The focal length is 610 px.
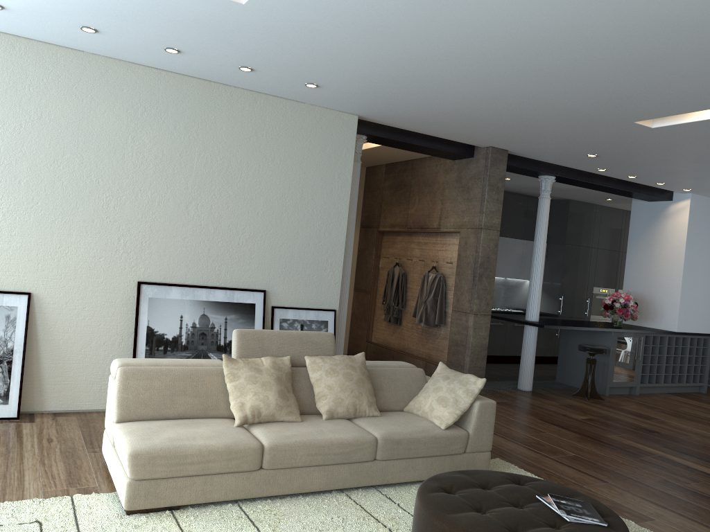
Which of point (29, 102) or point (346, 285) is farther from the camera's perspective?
point (346, 285)

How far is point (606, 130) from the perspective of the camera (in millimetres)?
5910

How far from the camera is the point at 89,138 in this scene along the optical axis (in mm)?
5113

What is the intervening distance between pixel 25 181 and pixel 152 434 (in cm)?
259

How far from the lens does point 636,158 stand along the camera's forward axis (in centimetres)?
702

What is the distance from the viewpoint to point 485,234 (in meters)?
7.20

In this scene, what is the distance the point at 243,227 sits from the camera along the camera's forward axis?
5792 mm

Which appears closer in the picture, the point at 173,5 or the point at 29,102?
the point at 173,5

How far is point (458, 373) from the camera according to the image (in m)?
4.73

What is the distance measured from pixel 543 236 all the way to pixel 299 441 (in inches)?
217

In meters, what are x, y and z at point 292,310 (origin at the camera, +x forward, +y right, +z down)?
(6.06, -0.62, 0.44)

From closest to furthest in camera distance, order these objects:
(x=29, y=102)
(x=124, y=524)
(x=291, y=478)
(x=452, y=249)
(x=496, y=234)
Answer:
(x=124, y=524), (x=291, y=478), (x=29, y=102), (x=496, y=234), (x=452, y=249)

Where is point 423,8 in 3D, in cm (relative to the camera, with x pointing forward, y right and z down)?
(355, 39, -149)

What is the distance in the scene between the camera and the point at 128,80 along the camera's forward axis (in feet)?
17.2

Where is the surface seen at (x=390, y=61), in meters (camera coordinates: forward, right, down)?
(4.55, 0.26, -1.51)

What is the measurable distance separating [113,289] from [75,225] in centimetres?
62

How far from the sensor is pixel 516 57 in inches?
164

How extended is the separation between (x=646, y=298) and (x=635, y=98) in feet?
18.3

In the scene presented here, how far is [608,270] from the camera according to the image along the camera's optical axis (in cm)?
1163

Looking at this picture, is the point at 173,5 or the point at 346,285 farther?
the point at 346,285

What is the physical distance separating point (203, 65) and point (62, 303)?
2290 mm

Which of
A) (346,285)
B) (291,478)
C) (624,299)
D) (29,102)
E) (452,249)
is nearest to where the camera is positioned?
(291,478)

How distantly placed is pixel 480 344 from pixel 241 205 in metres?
3.31
